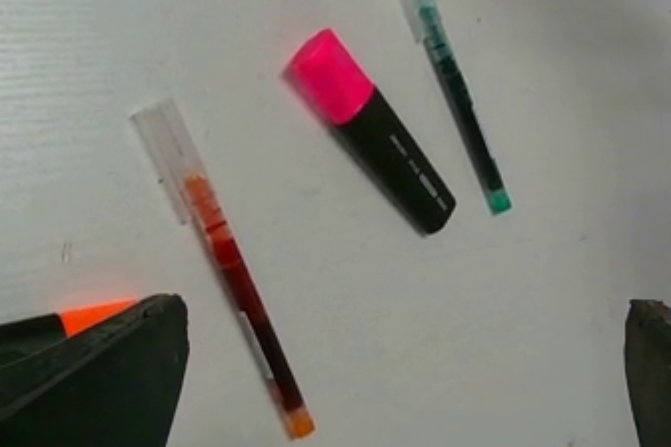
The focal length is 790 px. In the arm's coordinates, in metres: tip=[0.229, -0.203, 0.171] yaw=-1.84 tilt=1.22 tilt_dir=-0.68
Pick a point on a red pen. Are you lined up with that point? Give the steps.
Red pen: at (162, 130)
Spot straight below the gripper: (63, 328)
Offset right in the picture ≈ 0.027 m
Offset up in the picture ≈ 0.072 m
Picture right, in the arm's axes = (cos(yaw), sin(yaw)) = (cos(-1.84), sin(-1.84)) = (-0.266, -0.964)
Picture up, in the arm's axes = (-sin(yaw), cos(yaw)) = (0.964, -0.266)
Move = offset right × picture right + offset up × picture up = 0.027 × (-0.266, -0.964) + 0.072 × (0.964, -0.266) = (0.062, -0.045) m
Target = tip + move = (0.229, -0.203) + (0.062, -0.045) = (0.291, -0.248) m
Length of the move = √(0.062² + (-0.045)²) = 0.077 m
Lined up (within 0.02 m)? 0.077 ≥ 0.02, so no
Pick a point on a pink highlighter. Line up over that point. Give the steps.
Pink highlighter: at (322, 70)
Spot straight below the gripper: (63, 328)
Offset right in the picture ≈ 0.090 m
Offset up in the picture ≈ 0.108 m
Picture right, in the arm's axes = (cos(yaw), sin(yaw)) = (cos(-1.84), sin(-1.84)) = (-0.266, -0.964)
Picture up, in the arm's axes = (-sin(yaw), cos(yaw)) = (0.964, -0.266)
Move = offset right × picture right + offset up × picture up = 0.090 × (-0.266, -0.964) + 0.108 × (0.964, -0.266) = (0.080, -0.115) m
Target = tip + move = (0.229, -0.203) + (0.080, -0.115) = (0.309, -0.318) m
Length of the move = √(0.080² + (-0.115)²) = 0.140 m
Lined up before the move (within 0.02 m)? 0.140 ≥ 0.02, so no
